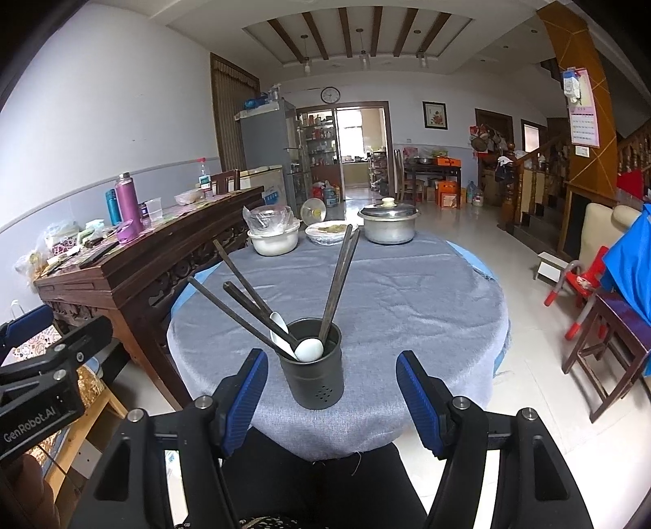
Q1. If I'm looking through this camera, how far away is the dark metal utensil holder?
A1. 0.26 m.

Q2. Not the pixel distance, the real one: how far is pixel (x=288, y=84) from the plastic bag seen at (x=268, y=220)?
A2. 4.69 m.

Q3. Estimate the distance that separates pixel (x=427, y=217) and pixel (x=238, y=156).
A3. 2.71 m.

